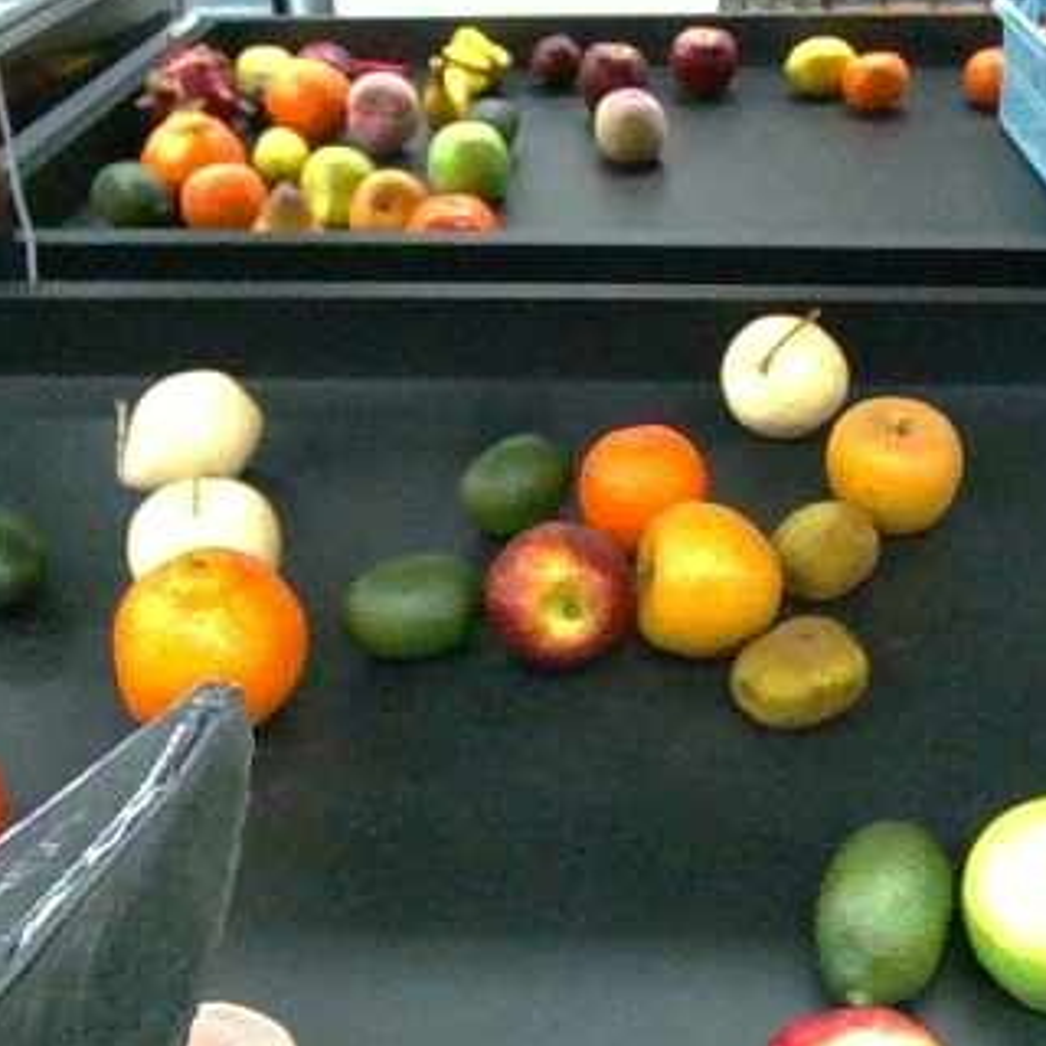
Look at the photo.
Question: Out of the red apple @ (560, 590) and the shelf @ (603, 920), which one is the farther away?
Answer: red apple

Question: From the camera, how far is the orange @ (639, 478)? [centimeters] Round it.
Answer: 78

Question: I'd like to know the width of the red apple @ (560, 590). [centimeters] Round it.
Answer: 8

